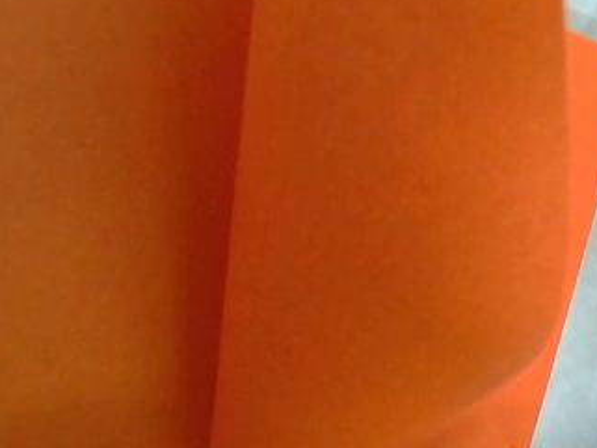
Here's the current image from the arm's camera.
Prompt: Find the depth of the spot at <571, 45>. I need it in m.
Response: Its depth is about 0.094 m.

Prompt: What distance is there between the spot at <562, 108> and the spot at <571, 45>? I need it in m.
Response: The distance is about 0.022 m.

Prompt: What's the range from the camera to the spot at <21, 277>? I need it in m.
Response: Estimated at 0.062 m.

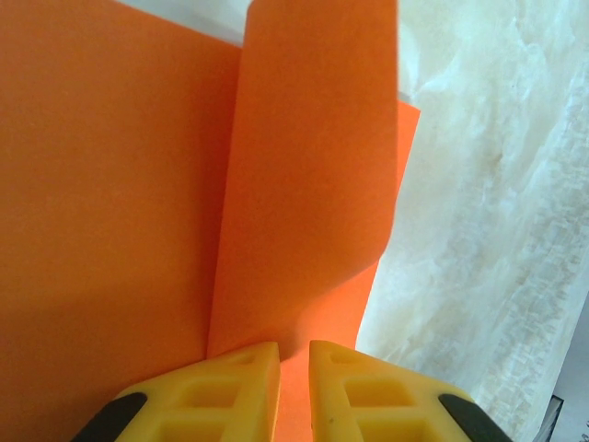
Prompt: Find the depth of the spot at <433, 26>. I need it in m.
Response: Its depth is about 0.099 m.

Prompt: What distance is there between the spot at <341, 180> and the spot at <292, 364>? I need it in m.
Response: The distance is about 0.050 m.

Prompt: What's the range from the camera to the spot at <386, 261>? I need it in m.
Response: Estimated at 0.117 m.

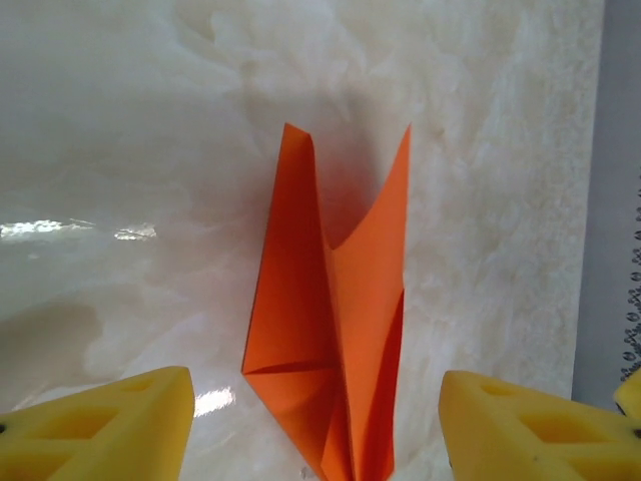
Prompt: Find the depth of the spot at <301, 209>. I need it in m.
Response: Its depth is about 0.162 m.

Prompt: What distance is there between the spot at <301, 209> and the spot at <250, 391>? I need it in m.
Response: The distance is about 0.074 m.

Prompt: What's the range from the camera to the spot at <251, 73>? I need it in m.
Response: Estimated at 0.140 m.

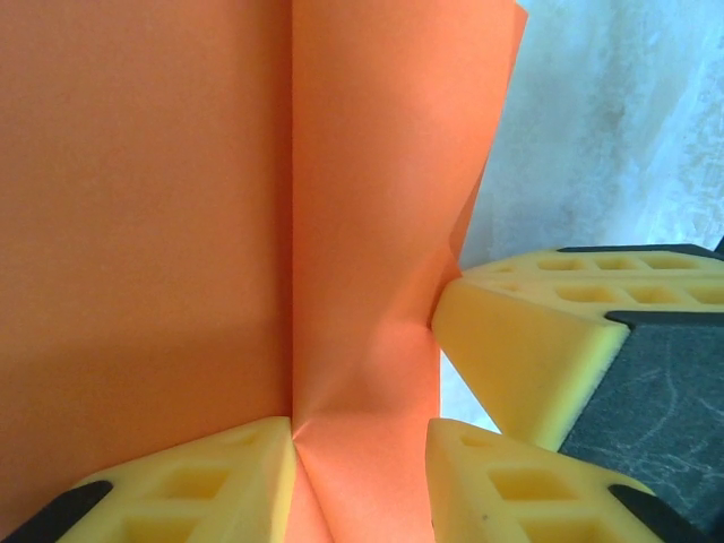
Prompt: Find the depth of the spot at <421, 336>. I need it in m.
Response: Its depth is about 0.102 m.

Prompt: What distance is there between the spot at <649, 364> and the spot at <656, 113>? I need it in m.
Response: The distance is about 0.159 m.

Prompt: What's the range from the camera to the spot at <511, 371>? I need it in m.
Response: Estimated at 0.081 m.

